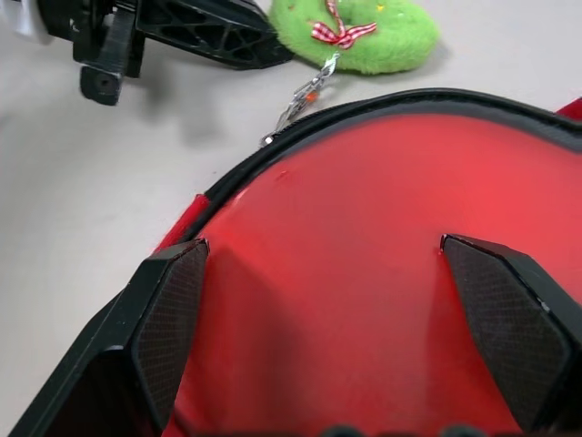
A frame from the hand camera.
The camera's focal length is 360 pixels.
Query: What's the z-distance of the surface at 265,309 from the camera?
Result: 3.8 inches
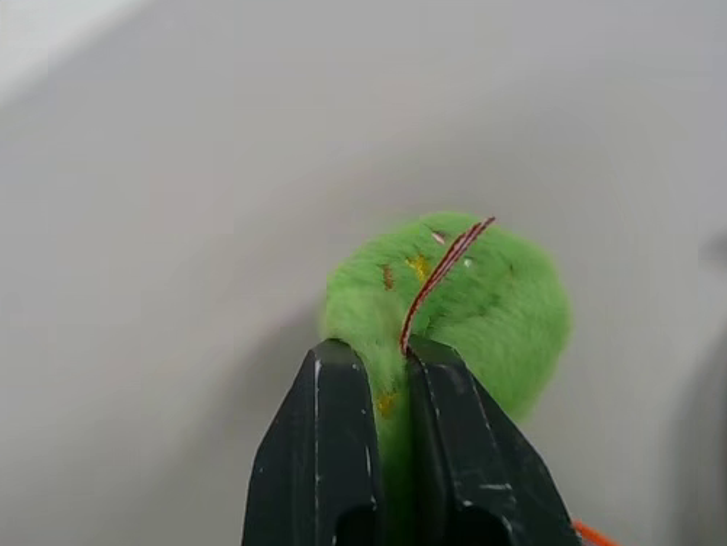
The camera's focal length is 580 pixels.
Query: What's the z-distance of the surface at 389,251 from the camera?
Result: 4.4 inches
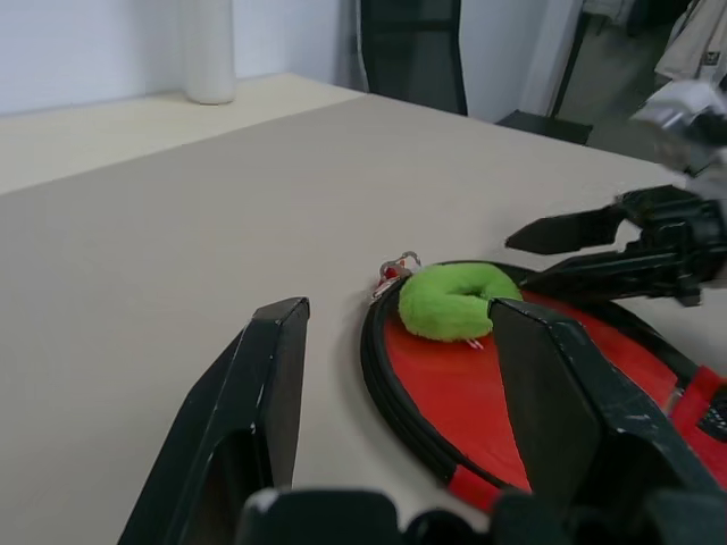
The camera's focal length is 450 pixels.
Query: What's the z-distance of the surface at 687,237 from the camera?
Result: 9.2 inches
